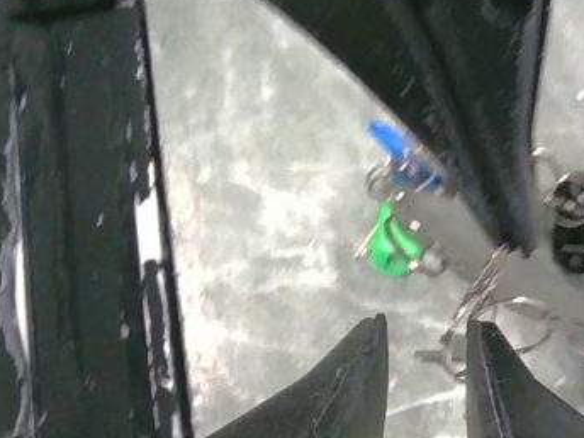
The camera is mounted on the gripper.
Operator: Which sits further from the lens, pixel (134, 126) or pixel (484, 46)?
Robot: pixel (134, 126)
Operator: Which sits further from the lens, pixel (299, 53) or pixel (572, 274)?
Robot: pixel (299, 53)
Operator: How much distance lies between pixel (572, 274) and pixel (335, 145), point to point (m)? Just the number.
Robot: 0.129
